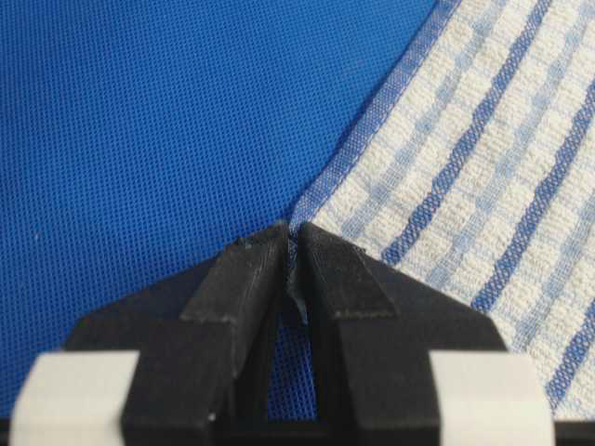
### From this vantage point, how far off is the point at 174,198? Use millimeters.
175 millimeters.

### Between the point at 17,125 and the point at 188,280, what's closest to the camera?
The point at 188,280.

### Estimate how far the point at 174,198 lies from the point at 371,213 in the physical scene. Use millimeters.
58 millimeters.

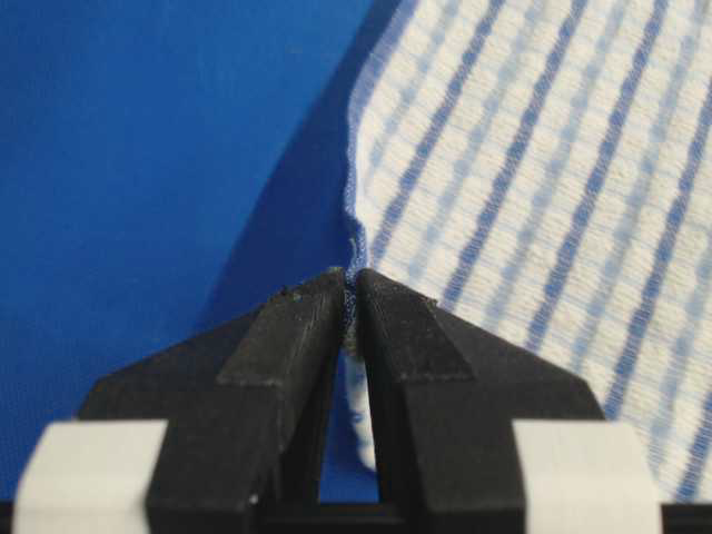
### From this vantage point, how far off is the point at 523,259? Use millimeters.
217 millimeters.

### Between the point at 437,368 and the point at 629,186, what's closest to the camera?
The point at 437,368.

### Estimate how far the point at 706,132 lies from the point at 680,131 in the physical scene. Use millimeters.
9 millimeters.

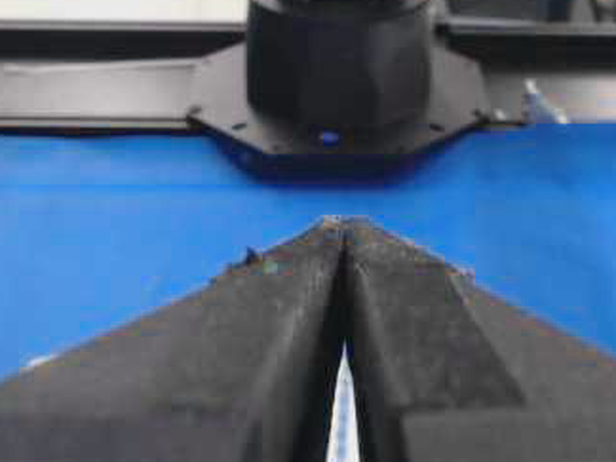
### From this vantage point, how far off is the point at 499,48? Use millimeters.
969 millimeters.

### Between the point at 474,88 and the point at 527,246, what's closest to the camera?
The point at 527,246.

### Estimate how far the point at 170,206 lies from the point at 474,88 in the physical scene. Use millimeters.
243 millimeters.

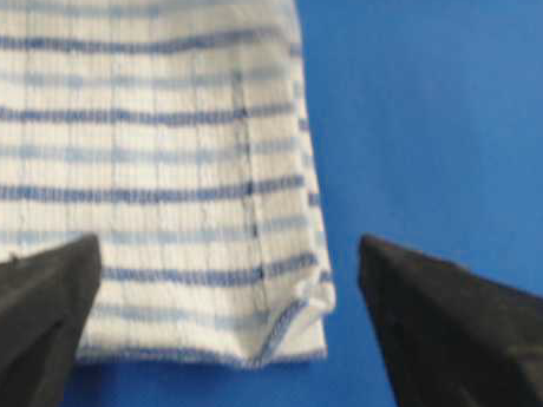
### From this vantage point, how far off is the point at 377,209? Use millimeters.
258 millimeters.

### Between the point at 359,396 and the point at 360,48, what's closest to the camera?
The point at 359,396.

### Estimate how far the point at 359,396 lies from the point at 34,216 in the physical scene. Use millimeters.
112 millimeters.

